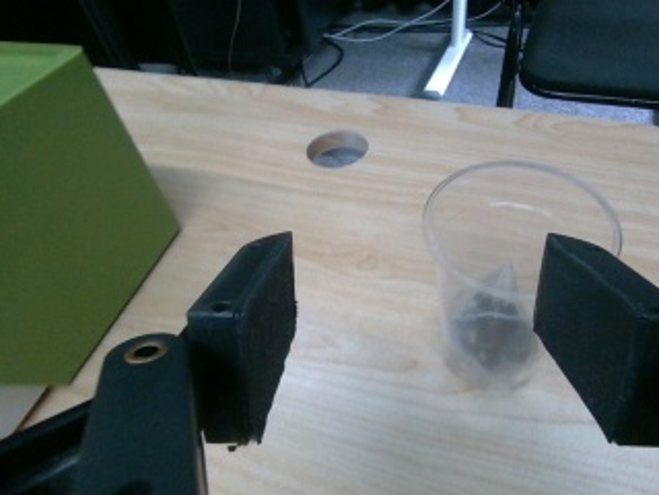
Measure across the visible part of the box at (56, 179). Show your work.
Real size ≈ 17.0 cm
Endpoints: (56, 46), (56, 382)
Size in pixels = 382 - 46 = 336 px
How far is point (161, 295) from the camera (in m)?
0.275
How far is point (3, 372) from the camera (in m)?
0.202
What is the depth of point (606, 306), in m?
0.077
